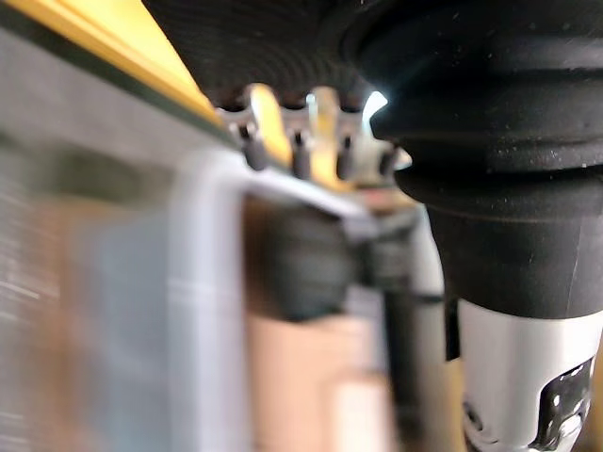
The distance from the camera to the point at (572, 366) is 8.5 cm.
Subtracting the depth of the point at (529, 110) from that of the point at (538, 365) gives 3.9 cm.
The distance between the lens and the point at (515, 37) is 4.4 cm.
The point at (220, 41) has a depth from the camera of 7.1 cm.
